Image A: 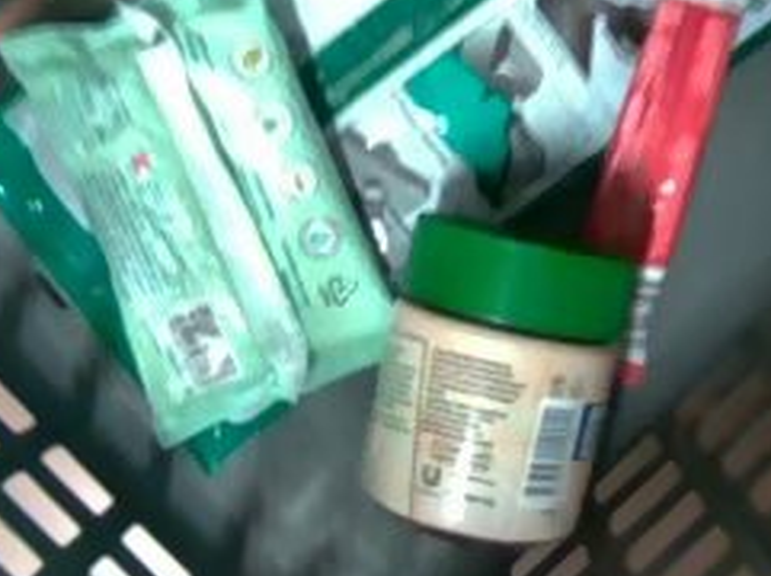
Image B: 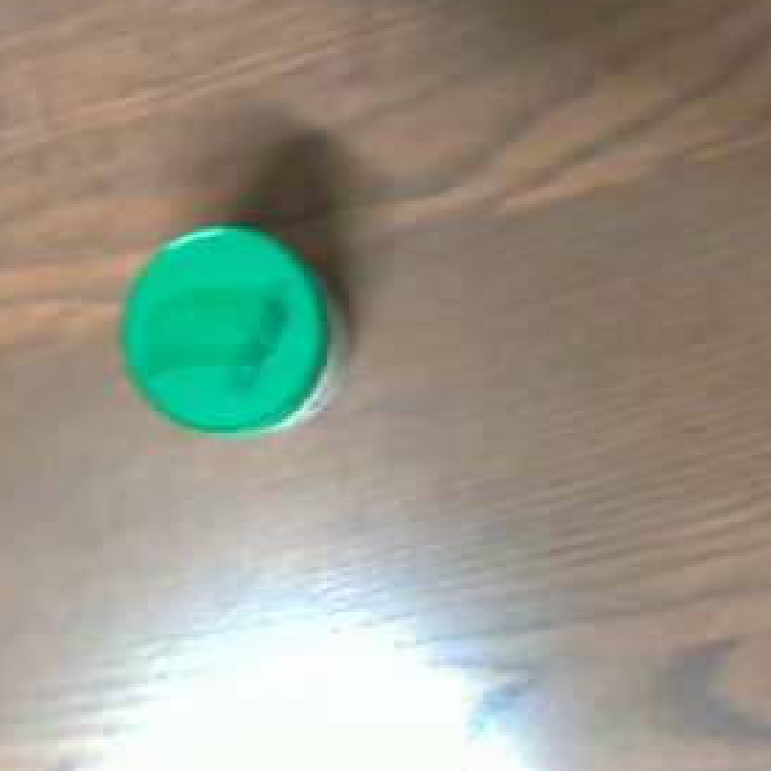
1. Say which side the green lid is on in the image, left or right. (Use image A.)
Right.
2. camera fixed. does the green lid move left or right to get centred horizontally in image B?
Right.
